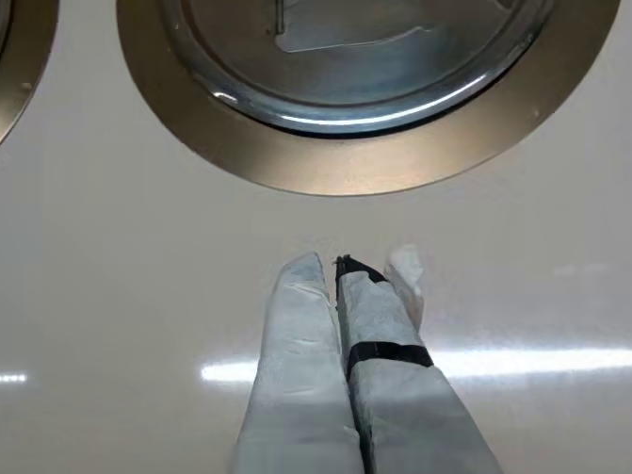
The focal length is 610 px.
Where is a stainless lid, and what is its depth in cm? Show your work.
Pixel: (340, 48)
Opposite edges: (174, 48), (526, 48)
Apparent size = 526 - 174 = 352 px
Real size ≈ 19.5 cm
Distance from the camera = focal length × real size / apparent size = 610 × 19.5 / 352 = 33.8 cm
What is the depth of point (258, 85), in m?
0.338
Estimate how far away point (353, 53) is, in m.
0.329
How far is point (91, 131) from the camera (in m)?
0.352
